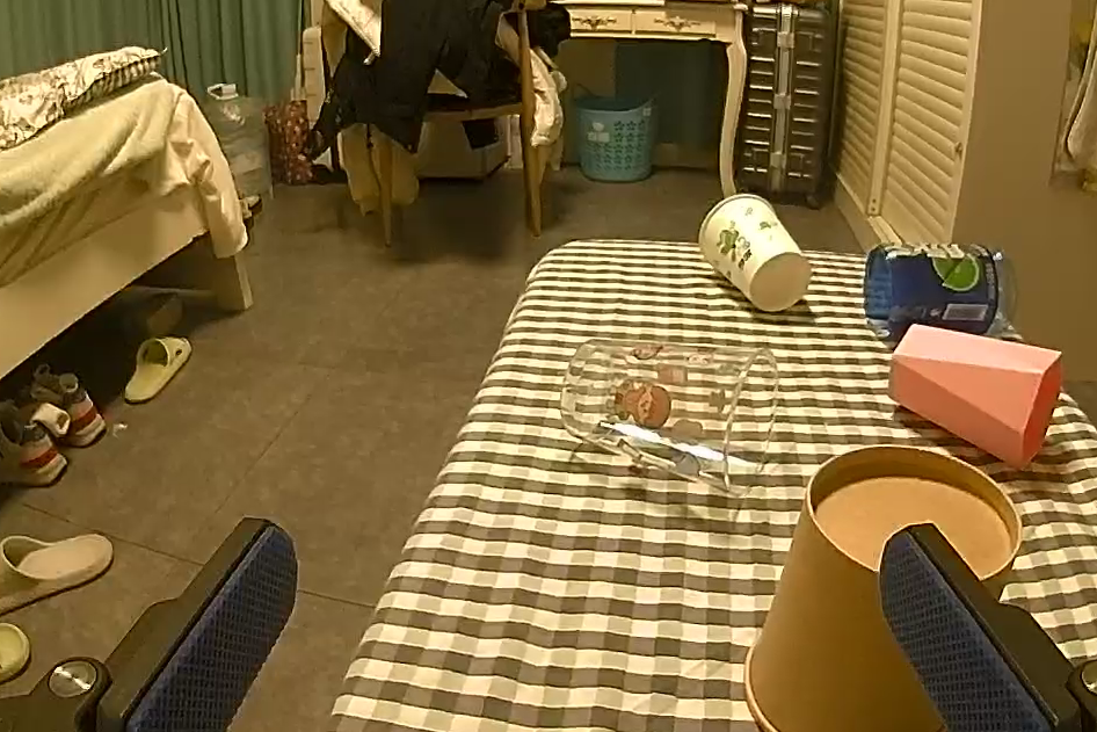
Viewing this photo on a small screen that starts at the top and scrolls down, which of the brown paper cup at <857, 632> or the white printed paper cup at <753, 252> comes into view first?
the white printed paper cup
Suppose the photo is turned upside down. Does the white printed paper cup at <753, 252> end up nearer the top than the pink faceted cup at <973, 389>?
no
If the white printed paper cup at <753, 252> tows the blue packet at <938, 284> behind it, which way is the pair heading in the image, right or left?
left
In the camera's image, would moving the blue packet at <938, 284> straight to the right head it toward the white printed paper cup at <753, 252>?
no
